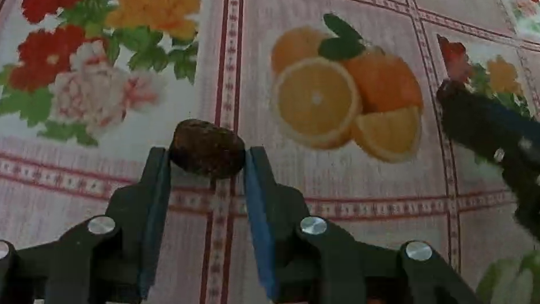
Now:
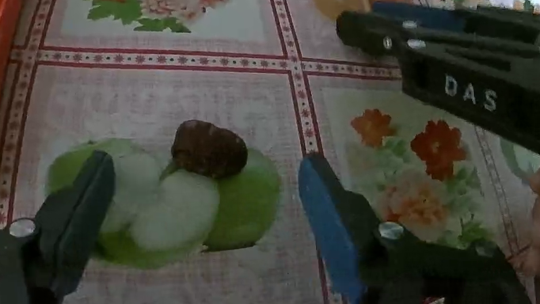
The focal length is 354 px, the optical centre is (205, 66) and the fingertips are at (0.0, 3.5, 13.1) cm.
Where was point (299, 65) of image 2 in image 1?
[227, 204]
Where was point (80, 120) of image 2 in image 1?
out of view
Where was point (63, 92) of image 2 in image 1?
out of view
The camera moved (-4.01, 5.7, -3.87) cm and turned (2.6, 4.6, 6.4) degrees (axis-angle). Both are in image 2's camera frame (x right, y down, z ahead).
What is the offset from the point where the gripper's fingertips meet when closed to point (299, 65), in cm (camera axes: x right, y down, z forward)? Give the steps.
Match in image 1: (227, 204)
Lens distortion: small
Without the rotation = (227, 204) rotated by (-2.6, -4.6, -6.4) degrees = (215, 220)
Shift in y = 220 - 65 = 155 px
Pixels from centre = 220 - 66 = 154 px
Depth = (focal length · move down - pixels from centre · move ahead) / shift = (354 · 5.7 - 154 · (-3.87)) / 155 = (2017.8 - (-595.98)) / 155 = 2613.78 / 155 = 16.9 cm
Right of the camera = (x - centre x) · depth / focal length = (299 - 205) · 16.9 / 354 = 4.5 cm
Down from the camera = (y - centre y) · depth / focal length = (65 - 66) · 16.9 / 354 = 0.0 cm
From the fingertips = (right, down, depth) - fingertips = (4.5, 0.0, 16.9) - (0.0, 3.5, 13.1) = (4.5, -3.5, 3.8) cm
Between the fingers? no
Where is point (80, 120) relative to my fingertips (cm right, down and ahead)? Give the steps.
Match in image 1: out of view, so can't triangulate
Depth ≈ 13.1 cm
Right of the camera ≈ -4.9 cm
Down from the camera ≈ 2.1 cm
From the fingertips = (right, down, depth) - fingertips = (-4.9, 2.1, 13.1) - (0.0, 3.5, 13.1) = (-4.9, -1.4, 0.0) cm
Between the fingers? maybe
